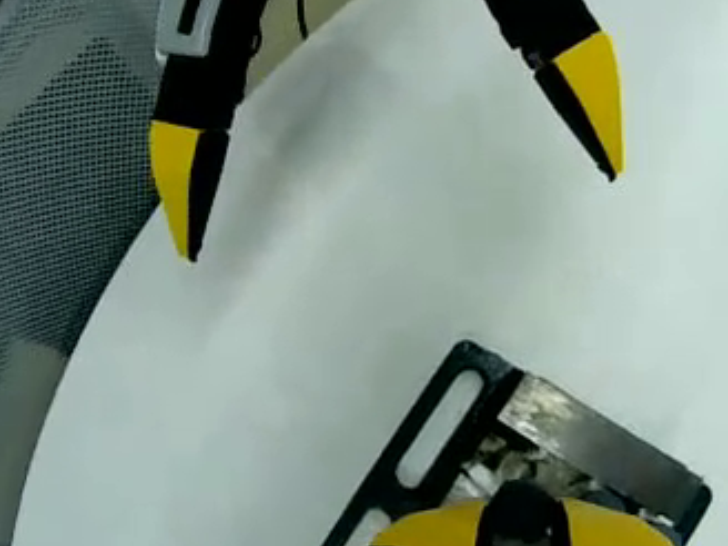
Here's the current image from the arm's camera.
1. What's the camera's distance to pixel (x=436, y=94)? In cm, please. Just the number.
23.7
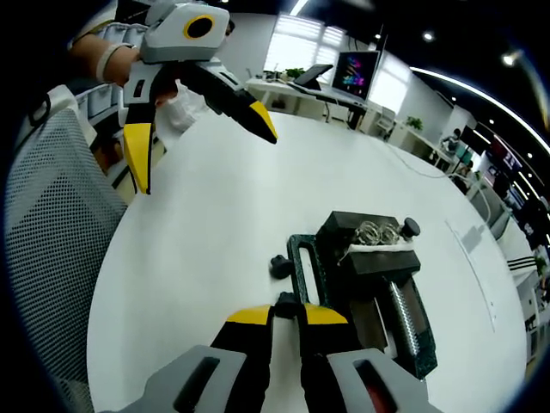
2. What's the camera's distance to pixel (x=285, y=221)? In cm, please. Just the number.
18.9
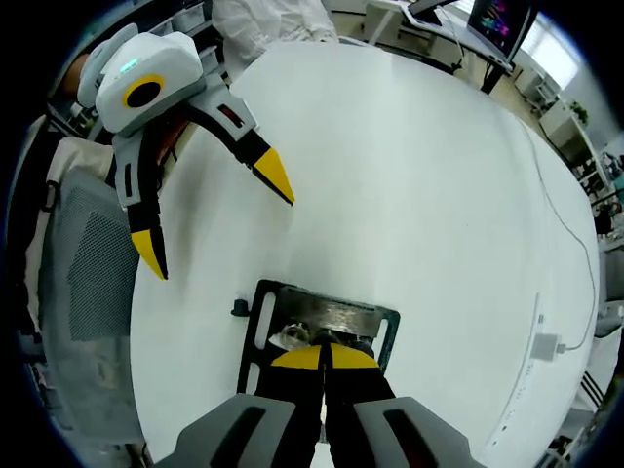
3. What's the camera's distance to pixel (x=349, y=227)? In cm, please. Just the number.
20.0
